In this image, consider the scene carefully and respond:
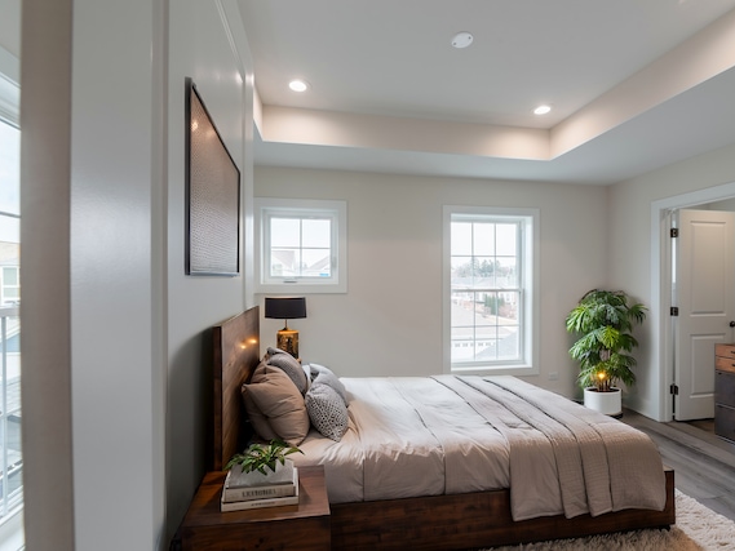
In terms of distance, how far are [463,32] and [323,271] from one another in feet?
8.00

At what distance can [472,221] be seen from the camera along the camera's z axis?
4.25 m

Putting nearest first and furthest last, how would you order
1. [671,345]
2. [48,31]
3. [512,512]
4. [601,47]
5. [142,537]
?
[48,31]
[142,537]
[512,512]
[601,47]
[671,345]

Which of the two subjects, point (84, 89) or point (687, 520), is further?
point (687, 520)

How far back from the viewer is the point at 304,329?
3796 mm

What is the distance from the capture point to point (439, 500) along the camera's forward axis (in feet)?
5.70

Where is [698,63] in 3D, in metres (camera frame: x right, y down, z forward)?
(1.91, -1.22, 2.12)

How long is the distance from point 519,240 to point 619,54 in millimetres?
2286

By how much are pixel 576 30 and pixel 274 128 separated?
2.18 metres

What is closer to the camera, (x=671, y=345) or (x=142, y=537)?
(x=142, y=537)

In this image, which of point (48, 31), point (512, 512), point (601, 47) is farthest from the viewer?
point (601, 47)

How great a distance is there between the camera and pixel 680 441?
3.16 meters

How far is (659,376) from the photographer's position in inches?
145

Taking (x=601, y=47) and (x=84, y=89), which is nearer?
(x=84, y=89)

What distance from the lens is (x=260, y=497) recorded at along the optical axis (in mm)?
1276

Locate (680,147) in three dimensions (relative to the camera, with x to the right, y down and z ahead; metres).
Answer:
(2.67, -1.09, 3.12)

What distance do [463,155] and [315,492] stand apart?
115 inches

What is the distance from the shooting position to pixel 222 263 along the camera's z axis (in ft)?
5.31

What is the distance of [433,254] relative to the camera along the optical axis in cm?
403

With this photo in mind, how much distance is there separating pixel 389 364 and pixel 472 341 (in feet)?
3.42

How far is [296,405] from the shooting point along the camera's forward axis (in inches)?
72.1

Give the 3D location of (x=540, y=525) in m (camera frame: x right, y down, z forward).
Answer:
(0.86, 1.24, 1.82)

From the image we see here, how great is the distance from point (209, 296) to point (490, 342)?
3549 millimetres
